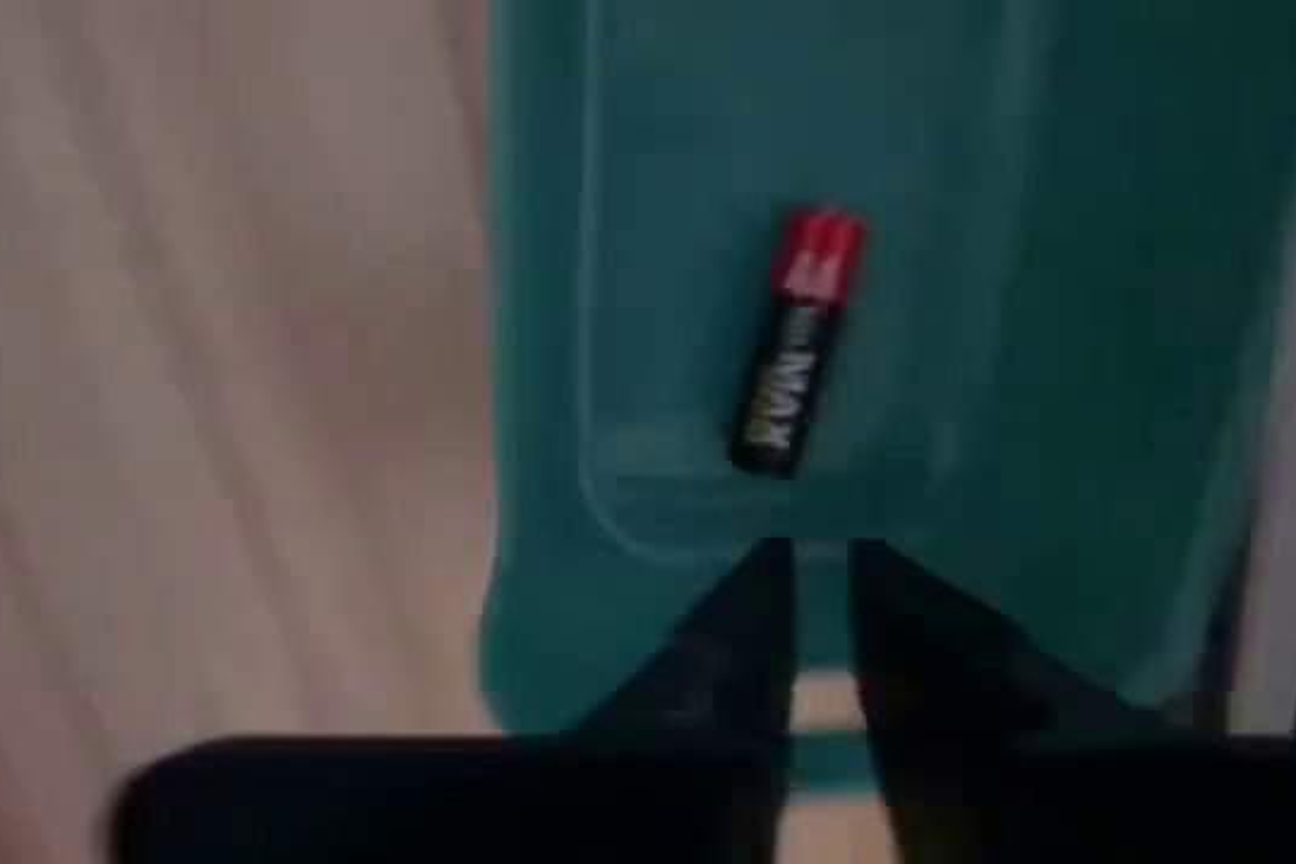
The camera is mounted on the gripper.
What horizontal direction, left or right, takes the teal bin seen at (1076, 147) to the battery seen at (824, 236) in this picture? left
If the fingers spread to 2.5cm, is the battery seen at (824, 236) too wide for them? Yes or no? no
